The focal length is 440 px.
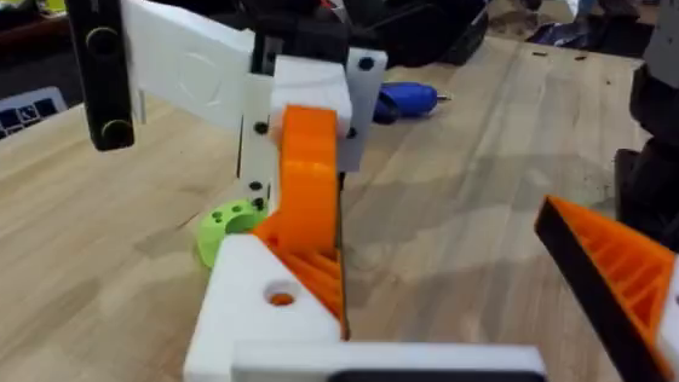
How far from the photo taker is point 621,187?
472 millimetres

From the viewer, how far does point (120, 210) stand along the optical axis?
44.7cm

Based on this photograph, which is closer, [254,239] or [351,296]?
[254,239]

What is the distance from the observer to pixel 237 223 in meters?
0.415

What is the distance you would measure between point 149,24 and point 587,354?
0.375 metres

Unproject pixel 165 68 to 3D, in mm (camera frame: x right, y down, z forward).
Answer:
(-107, -75, 269)

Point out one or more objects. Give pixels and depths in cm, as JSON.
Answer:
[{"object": "holder", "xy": [208, 239], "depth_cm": 38.7}]

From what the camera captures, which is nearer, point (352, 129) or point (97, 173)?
point (352, 129)

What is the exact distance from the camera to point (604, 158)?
1.795 ft

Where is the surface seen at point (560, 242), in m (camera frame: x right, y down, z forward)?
(0.089, 0.021, 0.177)

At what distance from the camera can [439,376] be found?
109 millimetres

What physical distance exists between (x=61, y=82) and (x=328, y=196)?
3282mm

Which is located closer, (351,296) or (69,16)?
(69,16)

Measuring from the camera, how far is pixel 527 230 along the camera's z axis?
436mm

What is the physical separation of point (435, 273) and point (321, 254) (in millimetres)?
254

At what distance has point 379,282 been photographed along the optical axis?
1.242 feet

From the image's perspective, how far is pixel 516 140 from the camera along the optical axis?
1.894 feet

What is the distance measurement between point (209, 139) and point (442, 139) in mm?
300
